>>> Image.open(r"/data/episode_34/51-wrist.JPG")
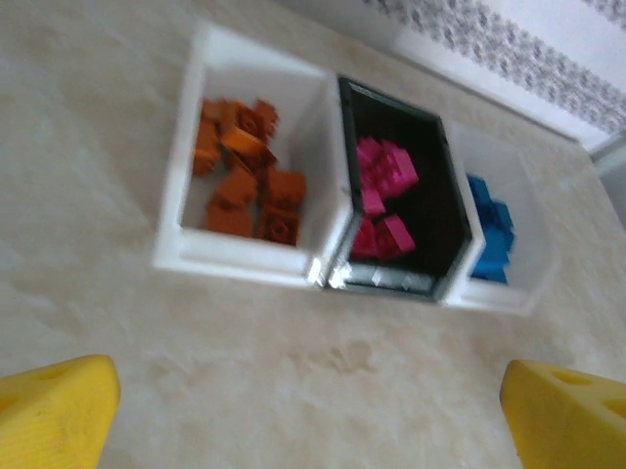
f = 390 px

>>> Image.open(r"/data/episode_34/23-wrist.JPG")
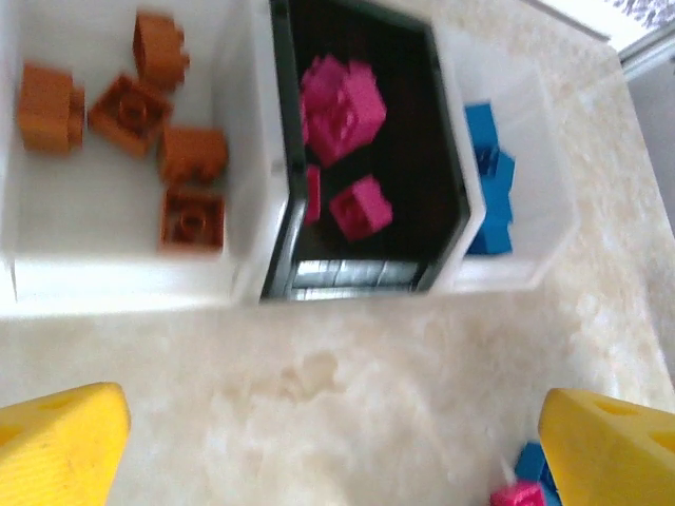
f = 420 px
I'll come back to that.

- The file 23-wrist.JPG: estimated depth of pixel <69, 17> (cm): 23.0
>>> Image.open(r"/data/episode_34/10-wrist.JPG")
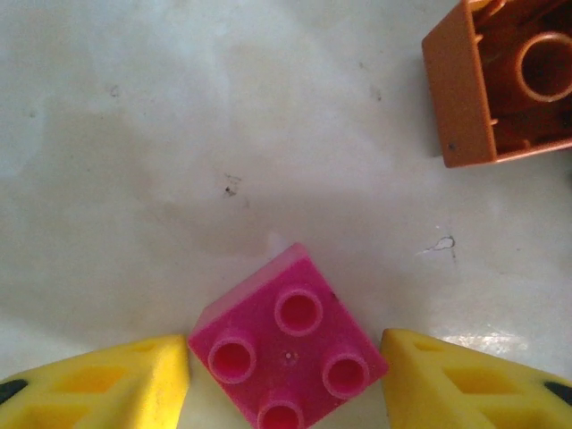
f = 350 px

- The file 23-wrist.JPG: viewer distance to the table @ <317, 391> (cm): 25.8
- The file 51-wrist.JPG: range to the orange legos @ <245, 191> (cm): 29.0
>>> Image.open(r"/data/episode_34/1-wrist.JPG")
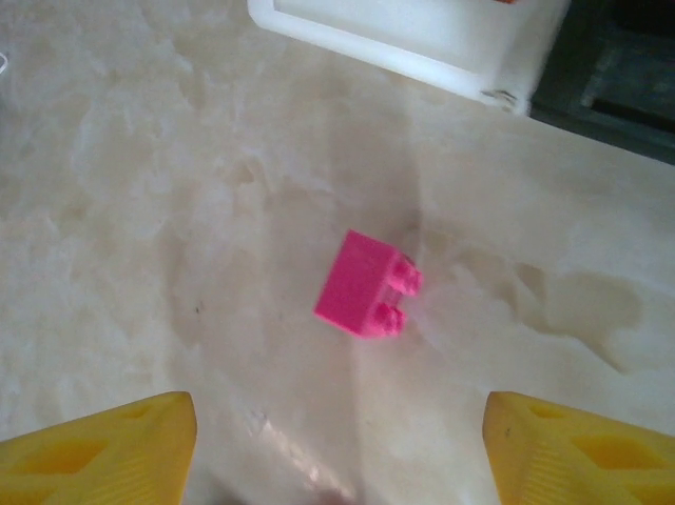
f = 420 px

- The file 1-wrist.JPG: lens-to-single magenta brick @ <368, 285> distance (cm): 13.4
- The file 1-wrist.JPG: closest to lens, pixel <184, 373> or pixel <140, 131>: pixel <184, 373>
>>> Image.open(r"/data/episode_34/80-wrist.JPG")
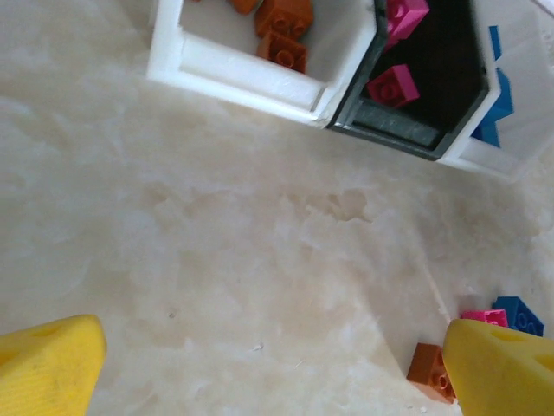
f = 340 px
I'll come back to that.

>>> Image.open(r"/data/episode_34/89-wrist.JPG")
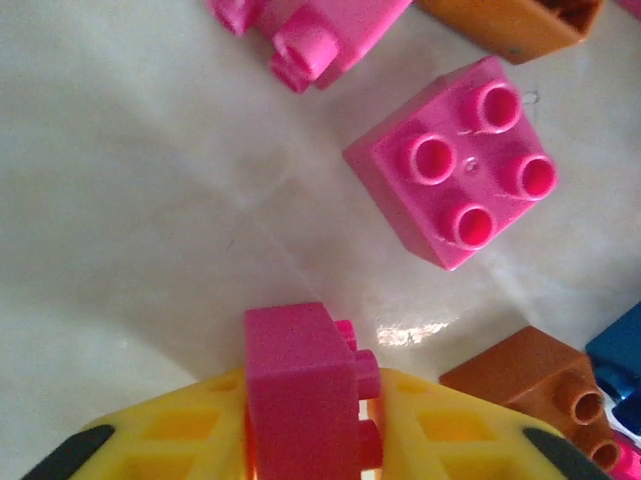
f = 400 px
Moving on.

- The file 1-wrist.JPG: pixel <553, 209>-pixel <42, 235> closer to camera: pixel <553, 209>
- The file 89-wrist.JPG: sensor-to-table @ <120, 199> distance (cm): 8.5
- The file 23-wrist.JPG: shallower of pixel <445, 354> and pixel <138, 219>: pixel <138, 219>
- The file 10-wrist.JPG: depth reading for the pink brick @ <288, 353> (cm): 7.3
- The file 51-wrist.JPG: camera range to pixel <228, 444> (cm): 24.2
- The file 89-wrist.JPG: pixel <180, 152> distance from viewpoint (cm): 8.6
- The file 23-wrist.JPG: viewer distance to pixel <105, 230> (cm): 21.9
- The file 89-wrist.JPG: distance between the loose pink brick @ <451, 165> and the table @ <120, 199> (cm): 6.9
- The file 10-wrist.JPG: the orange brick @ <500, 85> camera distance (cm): 7.1
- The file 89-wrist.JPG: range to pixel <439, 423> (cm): 7.1
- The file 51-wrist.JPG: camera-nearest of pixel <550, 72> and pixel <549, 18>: pixel <549, 18>
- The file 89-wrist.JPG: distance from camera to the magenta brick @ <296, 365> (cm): 6.8
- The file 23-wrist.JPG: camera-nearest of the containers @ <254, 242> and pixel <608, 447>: pixel <608, 447>
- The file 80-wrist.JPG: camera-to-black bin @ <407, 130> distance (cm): 26.5
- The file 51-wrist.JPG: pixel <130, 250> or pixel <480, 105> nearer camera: pixel <130, 250>
